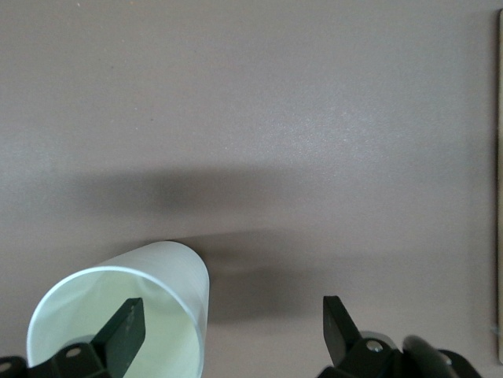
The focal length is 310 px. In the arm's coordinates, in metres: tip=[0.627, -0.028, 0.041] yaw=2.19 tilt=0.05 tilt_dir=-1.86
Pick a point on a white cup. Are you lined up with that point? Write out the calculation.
White cup: pixel (165, 273)
Where the gripper would land: (238, 272)
Gap right in the image ~ -0.028 m
Gap up in the image ~ 0.024 m
Image right, in the arm's axes = (cos(yaw), sin(yaw)) = (cos(2.19), sin(2.19)) = (-0.580, 0.814)
Image up, in the arm's axes = (-sin(yaw), cos(yaw)) = (-0.814, -0.580)
Move = gap right * image right + gap up * image up = -0.028 * (-0.580, 0.814) + 0.024 * (-0.814, -0.580) = (-0.003, -0.037) m
Goal = tip + move = (0.627, -0.028) + (-0.003, -0.037) = (0.624, -0.065) m
Length of the move = sqrt((-0.003)**2 + (-0.037)**2) = 0.037 m
Lined up (within 0.02 m)? 0.037 >= 0.02, so no
